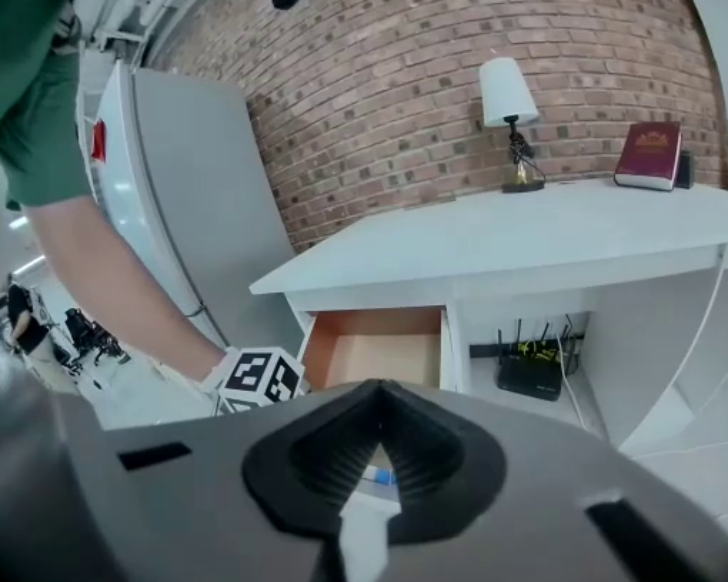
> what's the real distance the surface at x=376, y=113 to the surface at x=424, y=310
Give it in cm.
71.1
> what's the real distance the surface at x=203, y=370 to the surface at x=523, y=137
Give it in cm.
87.7
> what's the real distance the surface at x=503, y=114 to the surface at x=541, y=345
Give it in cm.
88.2
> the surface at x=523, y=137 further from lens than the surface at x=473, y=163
No
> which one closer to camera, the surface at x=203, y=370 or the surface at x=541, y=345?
surface at x=203, y=370
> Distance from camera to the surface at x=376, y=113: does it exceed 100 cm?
No
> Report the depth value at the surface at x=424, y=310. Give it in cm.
39.5
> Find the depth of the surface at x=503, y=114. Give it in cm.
37.7
